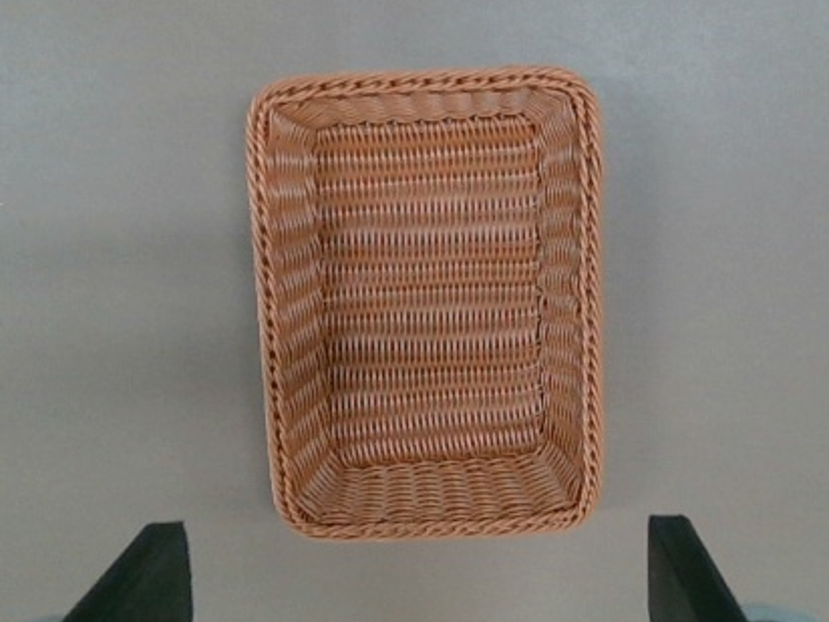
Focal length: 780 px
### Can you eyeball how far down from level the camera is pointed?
76 deg.

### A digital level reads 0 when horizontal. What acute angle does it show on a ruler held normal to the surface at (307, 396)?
24 deg.

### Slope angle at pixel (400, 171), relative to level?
1 deg.

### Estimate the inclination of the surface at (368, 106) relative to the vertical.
26 deg.

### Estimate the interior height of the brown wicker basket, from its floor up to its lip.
55 mm.

